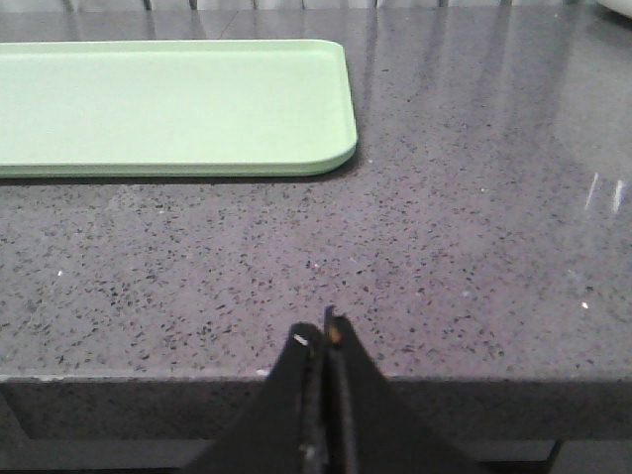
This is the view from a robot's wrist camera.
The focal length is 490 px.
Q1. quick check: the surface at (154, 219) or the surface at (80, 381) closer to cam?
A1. surface at (80, 381)

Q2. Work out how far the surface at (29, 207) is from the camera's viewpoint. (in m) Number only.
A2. 0.268

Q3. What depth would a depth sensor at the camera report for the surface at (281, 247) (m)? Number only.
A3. 0.236

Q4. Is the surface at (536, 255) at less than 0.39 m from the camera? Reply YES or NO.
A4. YES.

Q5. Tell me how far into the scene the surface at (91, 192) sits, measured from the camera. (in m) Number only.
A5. 0.280

